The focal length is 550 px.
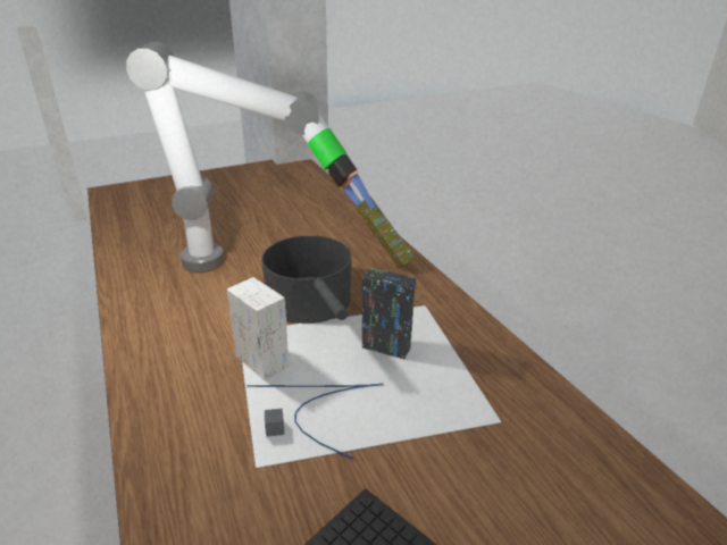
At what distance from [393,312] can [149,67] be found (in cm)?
71.3

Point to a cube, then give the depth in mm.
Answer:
(274, 422), 906 mm

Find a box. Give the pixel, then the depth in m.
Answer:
[385,233], 1.355 m

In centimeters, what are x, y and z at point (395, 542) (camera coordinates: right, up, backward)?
(4.3, -36.4, -75.0)

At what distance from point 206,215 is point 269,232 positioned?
10.47 inches

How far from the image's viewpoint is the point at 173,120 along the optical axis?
3.932 feet

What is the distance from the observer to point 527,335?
2425 millimetres

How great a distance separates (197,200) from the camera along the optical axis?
128.0 cm

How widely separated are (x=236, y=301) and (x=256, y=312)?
0.204 feet

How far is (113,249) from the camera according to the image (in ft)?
4.837

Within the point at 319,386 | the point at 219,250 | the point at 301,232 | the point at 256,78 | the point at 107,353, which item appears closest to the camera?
the point at 319,386

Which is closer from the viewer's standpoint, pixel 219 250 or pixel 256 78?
pixel 219 250

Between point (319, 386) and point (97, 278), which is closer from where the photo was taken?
point (319, 386)

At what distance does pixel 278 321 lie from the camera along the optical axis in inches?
39.46

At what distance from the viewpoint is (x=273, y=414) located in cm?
92.0

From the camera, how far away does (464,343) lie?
1150 mm

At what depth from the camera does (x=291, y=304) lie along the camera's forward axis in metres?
1.171

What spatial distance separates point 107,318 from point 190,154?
41.6cm

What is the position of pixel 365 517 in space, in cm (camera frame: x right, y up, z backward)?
(0.2, -34.5, -78.1)
